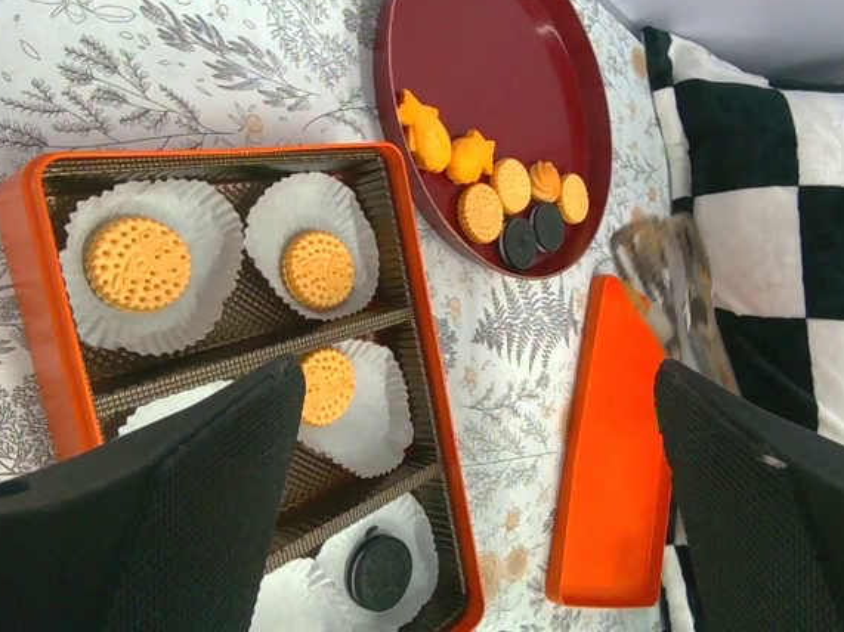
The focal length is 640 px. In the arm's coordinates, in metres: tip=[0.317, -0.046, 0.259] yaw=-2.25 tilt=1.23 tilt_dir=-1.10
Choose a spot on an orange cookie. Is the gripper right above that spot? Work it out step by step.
Orange cookie: at (135, 254)
Where the gripper would land: (120, 375)
Error right in the picture ≈ 0.004 m
Error up in the picture ≈ 0.059 m
Picture right, in the arm's axes = (cos(yaw), sin(yaw)) = (cos(-2.25), sin(-2.25)) = (-0.628, -0.778)
Picture up, in the arm's axes = (-sin(yaw), cos(yaw)) = (0.778, -0.628)
Move = error right · picture right + error up · picture up = 0.004 · (-0.628, -0.778) + 0.059 · (0.778, -0.628) = (0.043, -0.040) m
Goal = tip + move = (0.317, -0.046) + (0.043, -0.040) = (0.360, -0.086) m
Distance to move = √(0.043² + (-0.040)²) = 0.059 m
Lined up (within 0.02 m)? 0.059 ≥ 0.02, so no
